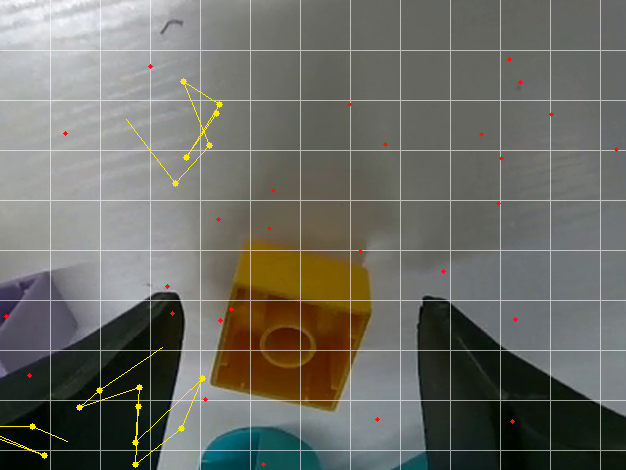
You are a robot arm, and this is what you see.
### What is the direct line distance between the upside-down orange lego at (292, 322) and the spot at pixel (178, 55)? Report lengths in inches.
Approximately 2.5 inches

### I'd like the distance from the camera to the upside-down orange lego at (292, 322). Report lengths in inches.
Approximately 5.7 inches

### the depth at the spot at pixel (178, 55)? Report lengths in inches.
Approximately 5.4 inches

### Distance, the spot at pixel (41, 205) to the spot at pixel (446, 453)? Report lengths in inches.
Approximately 4.4 inches

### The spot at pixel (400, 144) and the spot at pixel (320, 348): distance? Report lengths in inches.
Approximately 2.1 inches

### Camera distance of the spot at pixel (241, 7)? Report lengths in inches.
Approximately 5.2 inches

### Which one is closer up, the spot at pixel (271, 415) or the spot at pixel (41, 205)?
The spot at pixel (41, 205)

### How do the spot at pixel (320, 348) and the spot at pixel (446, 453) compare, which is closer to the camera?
The spot at pixel (446, 453)

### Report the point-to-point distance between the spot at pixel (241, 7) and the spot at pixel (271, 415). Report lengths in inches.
Approximately 4.6 inches

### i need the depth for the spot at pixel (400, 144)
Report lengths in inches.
Approximately 5.7 inches

